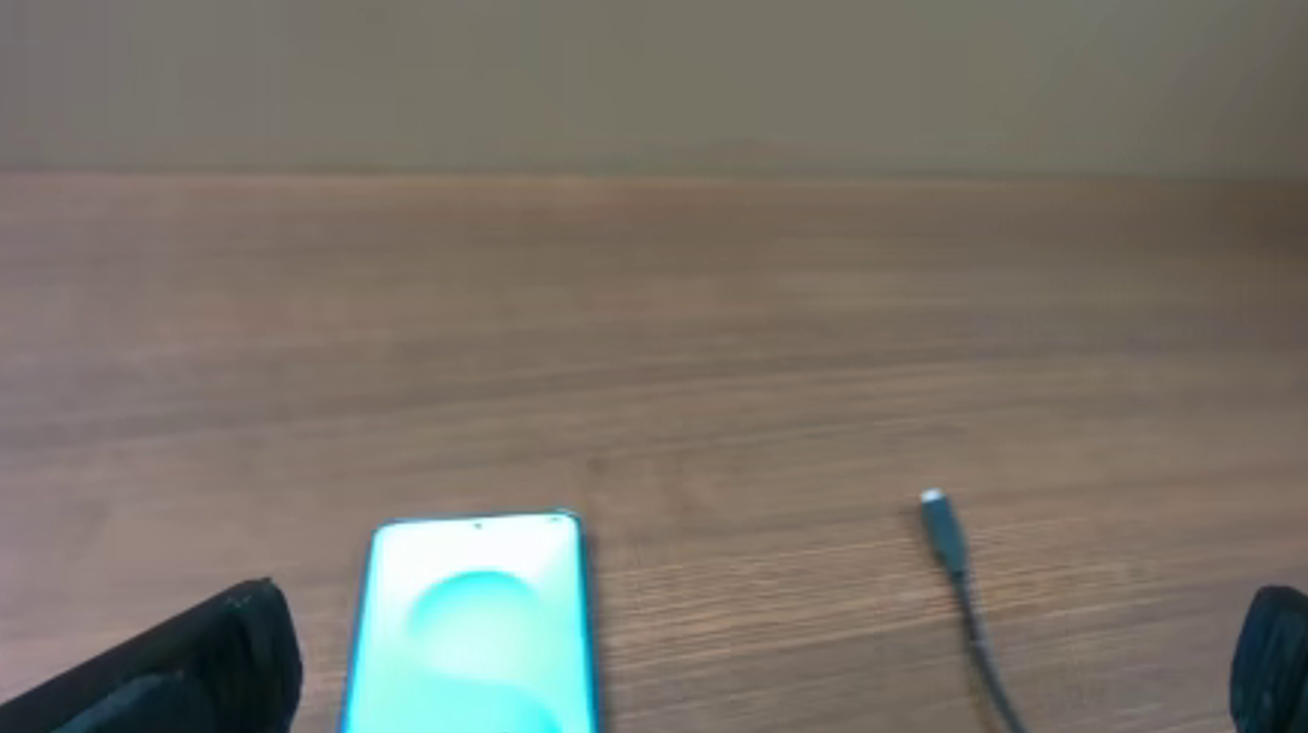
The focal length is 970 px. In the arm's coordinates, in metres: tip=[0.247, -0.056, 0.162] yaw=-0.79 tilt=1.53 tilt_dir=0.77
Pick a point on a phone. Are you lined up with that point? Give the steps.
Phone: pixel (468, 728)
Going straight down, the gripper lands: below the picture
Error right in the picture ≈ -0.063 m
Error up in the picture ≈ 0.108 m
Picture right, in the arm's axes = (cos(yaw), sin(yaw)) = (cos(-0.79), sin(-0.79)) = (0.704, -0.710)
Picture up, in the arm's axes = (-sin(yaw), cos(yaw)) = (0.710, 0.704)
Move = error right * picture right + error up * picture up = -0.063 * (0.704, -0.710) + 0.108 * (0.710, 0.704) = (0.032, 0.121) m
New position = tip + move = (0.247, -0.056) + (0.032, 0.121) = (0.279, 0.065) m
Length of the move = sqrt(0.032^2 + 0.121^2) = 0.125 m
Lined up (within 0.02 m)? 0.125 >= 0.02, so no
